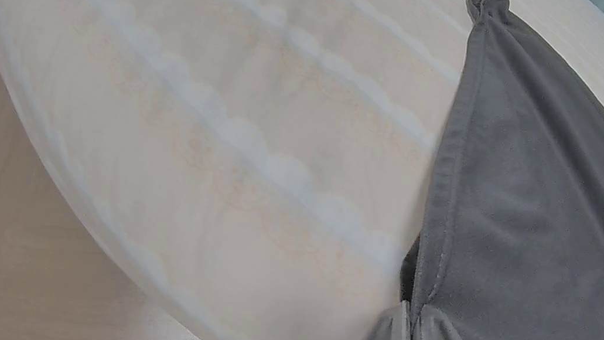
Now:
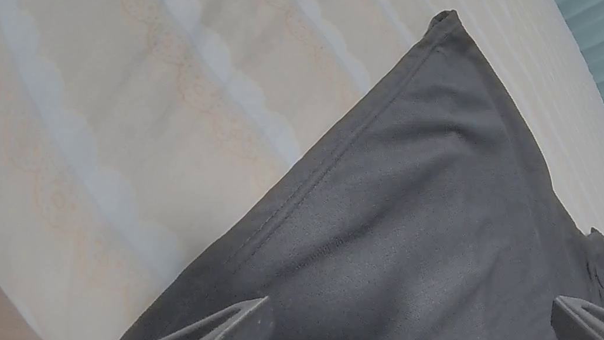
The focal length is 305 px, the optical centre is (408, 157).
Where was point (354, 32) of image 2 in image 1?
[405, 20]
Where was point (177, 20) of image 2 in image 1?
[269, 22]
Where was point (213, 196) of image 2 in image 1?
[327, 133]
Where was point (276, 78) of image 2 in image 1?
[356, 53]
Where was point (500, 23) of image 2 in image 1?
[525, 4]
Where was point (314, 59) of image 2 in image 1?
[381, 39]
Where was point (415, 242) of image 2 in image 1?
[507, 169]
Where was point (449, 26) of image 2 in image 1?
[481, 7]
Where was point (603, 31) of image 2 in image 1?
out of view
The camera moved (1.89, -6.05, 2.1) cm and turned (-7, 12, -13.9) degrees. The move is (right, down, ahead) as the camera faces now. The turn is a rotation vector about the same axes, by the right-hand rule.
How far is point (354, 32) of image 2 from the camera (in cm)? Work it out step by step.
Match in image 1: (405, 20)
Lens distortion: too large to triangulate
Depth by eye: about 20.9 cm
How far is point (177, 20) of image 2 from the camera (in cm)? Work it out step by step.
Match in image 1: (269, 22)
Lens distortion: too large to triangulate
Depth by eye: about 12.1 cm
